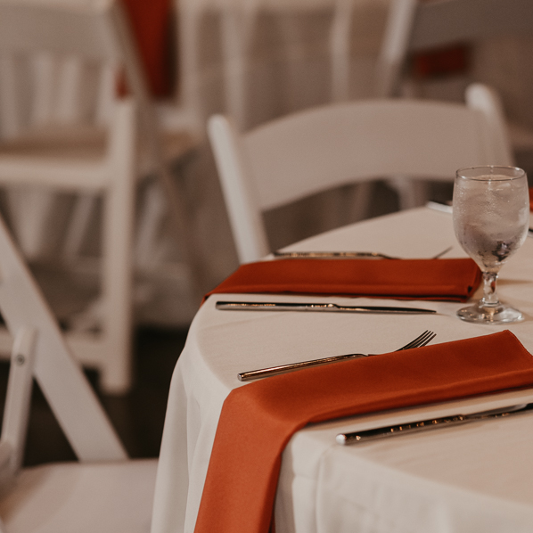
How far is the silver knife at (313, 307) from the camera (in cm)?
261.6
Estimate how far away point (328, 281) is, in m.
2.682
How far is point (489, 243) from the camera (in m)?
2.519
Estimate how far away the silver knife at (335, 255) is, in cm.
279.5
